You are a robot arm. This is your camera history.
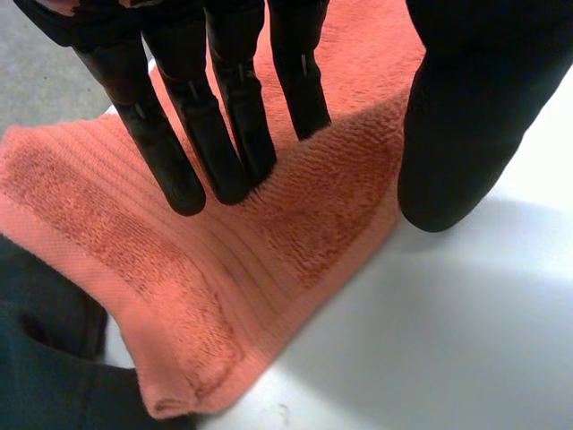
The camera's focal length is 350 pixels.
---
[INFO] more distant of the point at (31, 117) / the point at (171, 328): point at (31, 117)
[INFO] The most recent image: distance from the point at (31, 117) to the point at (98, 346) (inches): 19.1
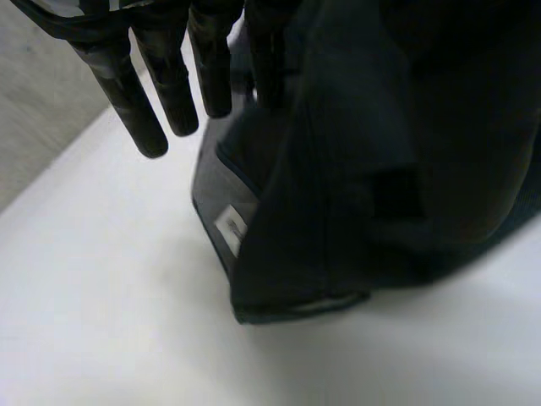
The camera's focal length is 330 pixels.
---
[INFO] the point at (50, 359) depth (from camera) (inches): 8.8
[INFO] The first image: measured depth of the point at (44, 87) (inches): 20.3
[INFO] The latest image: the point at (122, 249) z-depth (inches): 10.6
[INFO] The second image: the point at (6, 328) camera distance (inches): 11.0
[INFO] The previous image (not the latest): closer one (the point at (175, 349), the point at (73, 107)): point at (175, 349)
